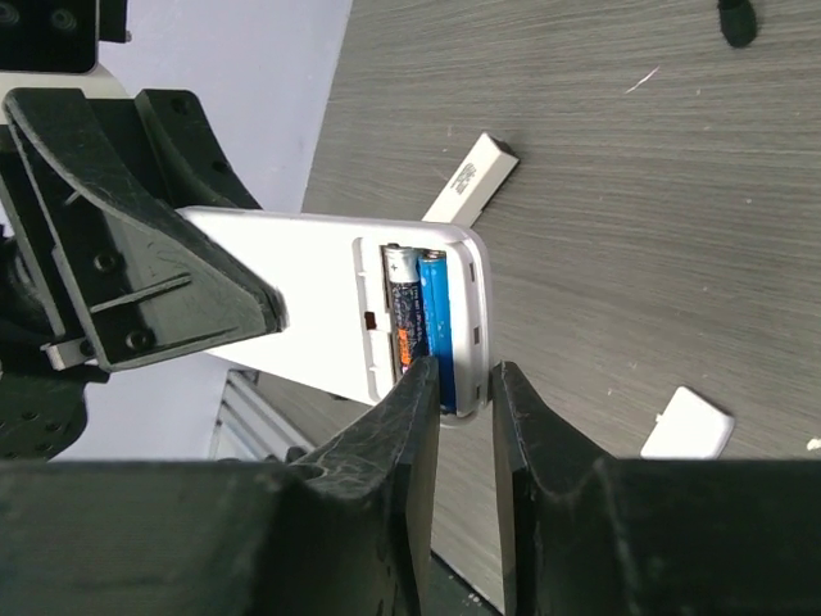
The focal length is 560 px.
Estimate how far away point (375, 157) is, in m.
0.573
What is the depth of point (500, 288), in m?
0.426
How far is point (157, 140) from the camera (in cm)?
21.7
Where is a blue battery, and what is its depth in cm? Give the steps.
Position in the image: (431, 263)
Edge pixels: (431, 250), (443, 407)
Apparent span = √((443 − 431)² + (407 − 250)²) = 157 px
Real span ≈ 4.0 cm
Distance from the camera = focal length × real span ÷ apparent span = 560 × 4.0 ÷ 157 = 14.3 cm
